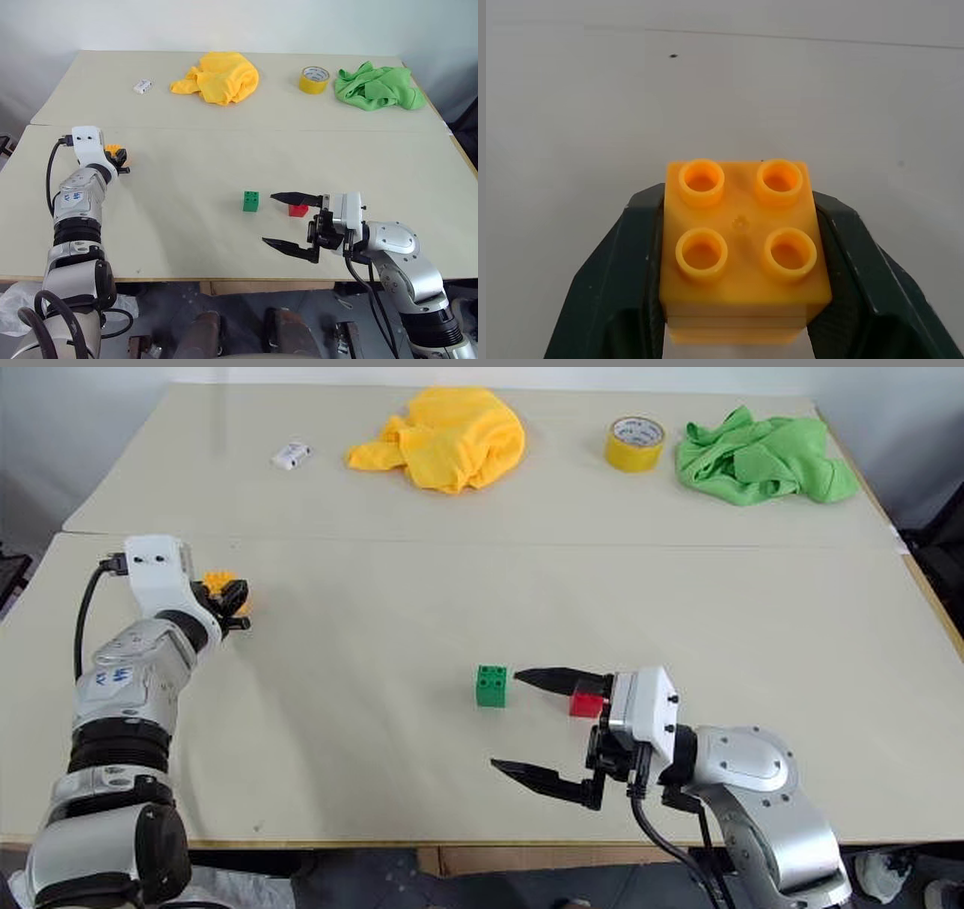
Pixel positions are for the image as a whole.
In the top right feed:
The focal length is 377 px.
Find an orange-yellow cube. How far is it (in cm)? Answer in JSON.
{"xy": [740, 251], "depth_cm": 7.4}
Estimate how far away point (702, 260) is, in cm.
7.4
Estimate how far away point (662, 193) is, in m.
0.085
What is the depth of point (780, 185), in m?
0.084
